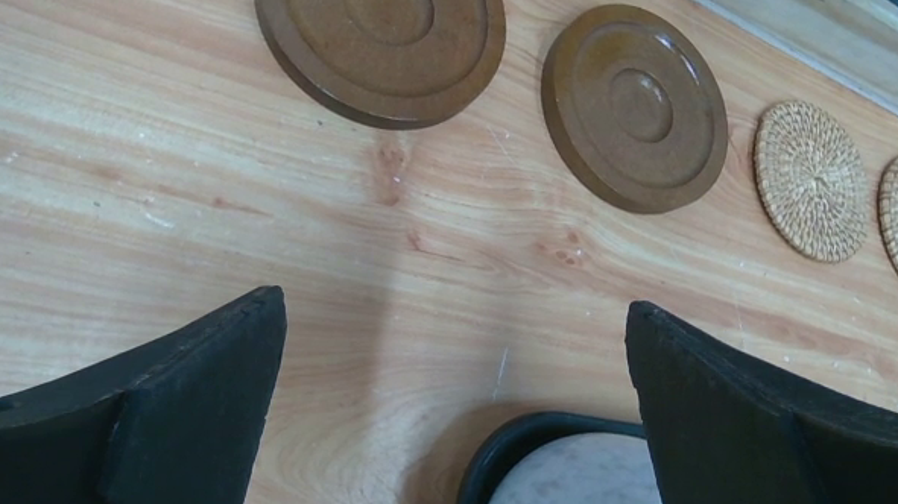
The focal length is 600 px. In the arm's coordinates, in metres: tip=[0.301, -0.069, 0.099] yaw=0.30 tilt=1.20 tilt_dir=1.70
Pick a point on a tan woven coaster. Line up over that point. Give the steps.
Tan woven coaster: pixel (809, 169)
Spot straight below the gripper: (362, 342)
Offset right in the image: about 0.258 m
Offset up in the image: about 0.117 m
Image right, in the arm's axes = (cos(yaw), sin(yaw)) = (cos(0.30), sin(0.30)) = (0.955, 0.296)
Image up, in the arm's axes = (-sin(yaw), cos(yaw)) = (-0.296, 0.955)
Move = offset right * image right + offset up * image up = 0.258 * (0.955, 0.296) + 0.117 * (-0.296, 0.955) = (0.212, 0.188) m
Target = tip + move = (0.301, -0.069) + (0.212, 0.188) = (0.513, 0.119) m
Length of the move = sqrt(0.212^2 + 0.188^2) = 0.283 m
Lined up before the move (within 0.02 m)? 0.283 >= 0.02, so no
